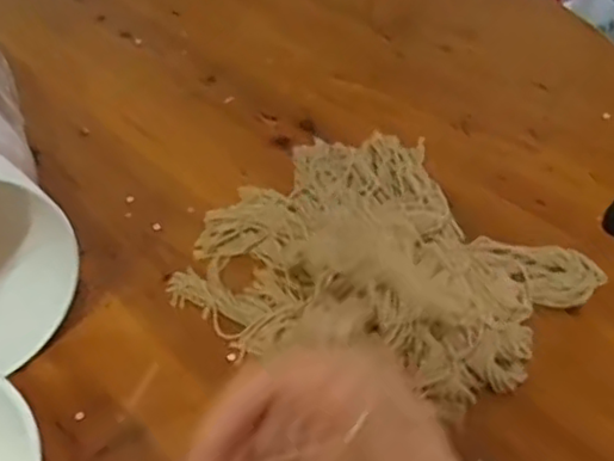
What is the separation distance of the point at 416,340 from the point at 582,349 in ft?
0.375

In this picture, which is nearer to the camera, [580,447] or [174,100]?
[580,447]

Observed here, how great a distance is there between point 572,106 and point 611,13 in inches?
54.37

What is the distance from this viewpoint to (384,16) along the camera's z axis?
851mm

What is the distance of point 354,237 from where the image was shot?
480mm

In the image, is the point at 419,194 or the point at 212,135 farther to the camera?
the point at 212,135

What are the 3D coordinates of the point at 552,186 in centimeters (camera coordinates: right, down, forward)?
(19.9, -3.5, 62.5)

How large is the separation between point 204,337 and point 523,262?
0.234m

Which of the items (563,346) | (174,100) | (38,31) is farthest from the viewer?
(38,31)

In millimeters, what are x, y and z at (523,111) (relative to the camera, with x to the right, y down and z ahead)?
(199, -109, 707)

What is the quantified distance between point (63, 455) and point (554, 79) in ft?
1.761

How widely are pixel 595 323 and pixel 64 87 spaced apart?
0.578m

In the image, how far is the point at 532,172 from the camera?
63.8cm

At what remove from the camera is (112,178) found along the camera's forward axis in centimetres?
70.3

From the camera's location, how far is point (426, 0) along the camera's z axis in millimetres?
866

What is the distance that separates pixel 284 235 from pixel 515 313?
0.174m

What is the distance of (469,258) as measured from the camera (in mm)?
530

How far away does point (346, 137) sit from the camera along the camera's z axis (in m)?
0.709

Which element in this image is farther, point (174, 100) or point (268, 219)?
point (174, 100)

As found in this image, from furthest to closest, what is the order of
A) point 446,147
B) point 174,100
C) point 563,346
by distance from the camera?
point 174,100 > point 446,147 > point 563,346

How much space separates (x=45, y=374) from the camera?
54.7 cm

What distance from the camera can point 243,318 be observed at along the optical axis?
1.806 ft

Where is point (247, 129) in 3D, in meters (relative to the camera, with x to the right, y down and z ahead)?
(-0.056, -0.094, 0.730)
